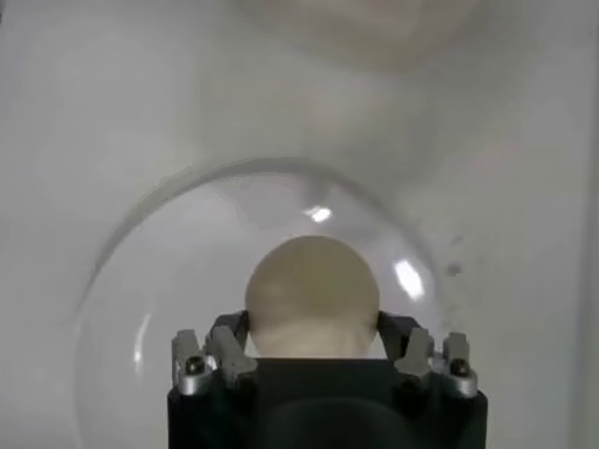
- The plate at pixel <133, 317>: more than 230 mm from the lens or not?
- yes
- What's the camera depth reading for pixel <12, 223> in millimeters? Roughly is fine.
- 347 mm
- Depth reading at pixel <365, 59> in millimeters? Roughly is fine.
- 427 mm
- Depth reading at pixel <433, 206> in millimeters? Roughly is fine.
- 429 mm
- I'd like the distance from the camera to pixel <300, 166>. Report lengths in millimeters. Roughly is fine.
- 402 mm
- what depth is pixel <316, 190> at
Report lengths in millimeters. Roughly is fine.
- 403 mm
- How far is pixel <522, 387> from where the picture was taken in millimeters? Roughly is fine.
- 431 mm
